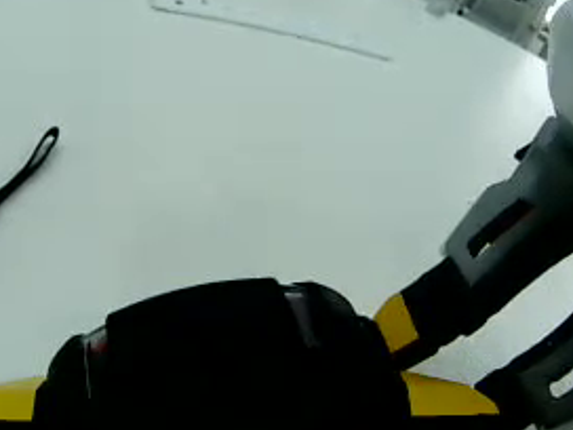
Prompt: Based on this photo, what's the distance between the surface at (350, 85) and the surface at (85, 235)?
A: 57.5 cm
B: 16.0 cm
C: 30.3 cm
D: 109.0 cm
Response: C

Prompt: How far away does the surface at (167, 272) sit from the point where this was shot?
A: 36.3 cm
B: 18.4 cm
Response: B

Prompt: how far is the surface at (72, 323) from the surface at (232, 256) in real life
A: 8.1 cm
B: 16.3 cm
C: 4.0 cm
D: 2.0 cm
Response: A

Prompt: What's the distance to the surface at (300, 11) from the camera position?
A: 28.0 cm
B: 53.7 cm
C: 103.1 cm
Response: B

